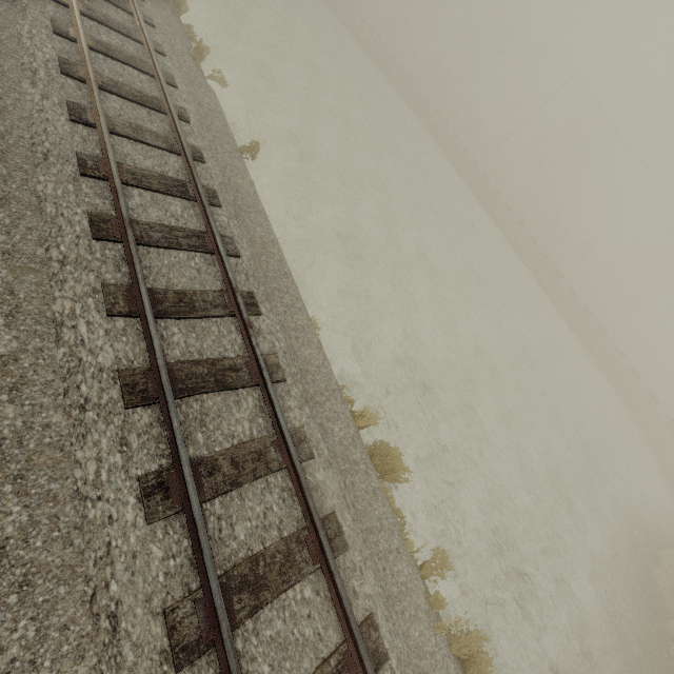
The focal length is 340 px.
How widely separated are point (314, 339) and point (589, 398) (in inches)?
813

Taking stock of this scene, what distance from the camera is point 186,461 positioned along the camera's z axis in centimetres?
420

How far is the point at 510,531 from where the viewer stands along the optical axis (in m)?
9.24

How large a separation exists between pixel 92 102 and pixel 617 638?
18.3 metres

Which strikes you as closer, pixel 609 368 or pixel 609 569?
pixel 609 569

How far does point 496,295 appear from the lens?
20172 mm

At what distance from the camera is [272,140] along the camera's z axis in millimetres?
13438

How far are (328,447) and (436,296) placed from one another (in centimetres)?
1080

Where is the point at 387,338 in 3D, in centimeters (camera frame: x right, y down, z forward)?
(162, 5, 1090)

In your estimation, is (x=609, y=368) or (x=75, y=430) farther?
(x=609, y=368)

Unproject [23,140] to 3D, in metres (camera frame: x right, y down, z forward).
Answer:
(-5.16, -3.24, 5.55)

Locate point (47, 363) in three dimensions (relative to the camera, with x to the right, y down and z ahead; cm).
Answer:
(-359, 33, 418)

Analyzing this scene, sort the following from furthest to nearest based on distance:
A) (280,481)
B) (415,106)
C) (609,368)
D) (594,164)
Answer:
(594,164) → (415,106) → (609,368) → (280,481)

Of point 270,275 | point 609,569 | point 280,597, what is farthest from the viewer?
point 609,569

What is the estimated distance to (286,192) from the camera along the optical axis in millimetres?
12070

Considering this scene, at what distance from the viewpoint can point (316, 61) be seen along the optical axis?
23.5 m

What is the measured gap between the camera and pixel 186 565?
386 centimetres

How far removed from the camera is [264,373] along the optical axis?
18.3ft

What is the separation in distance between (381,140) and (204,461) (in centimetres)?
2426

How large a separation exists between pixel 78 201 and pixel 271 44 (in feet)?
67.2

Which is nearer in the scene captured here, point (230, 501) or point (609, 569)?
point (230, 501)

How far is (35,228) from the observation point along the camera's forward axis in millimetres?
4938
